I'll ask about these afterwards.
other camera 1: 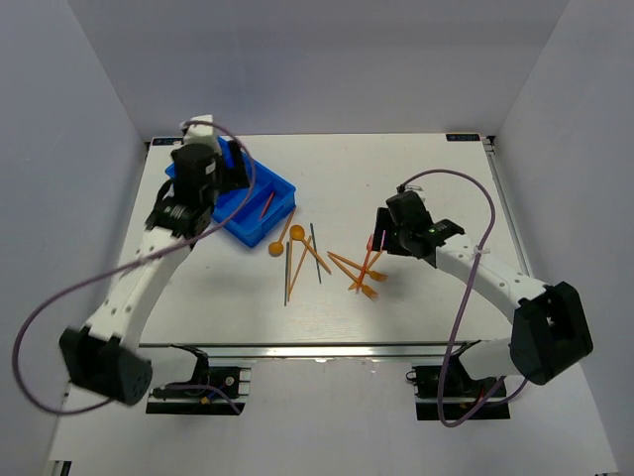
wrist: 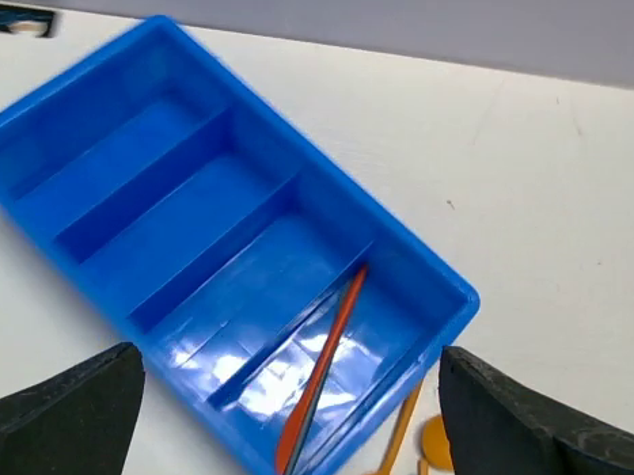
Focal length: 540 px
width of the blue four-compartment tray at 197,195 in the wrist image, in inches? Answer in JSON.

{"estimate_in": 7.7}

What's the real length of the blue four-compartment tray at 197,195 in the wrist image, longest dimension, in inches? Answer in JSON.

{"estimate_in": 13.7}

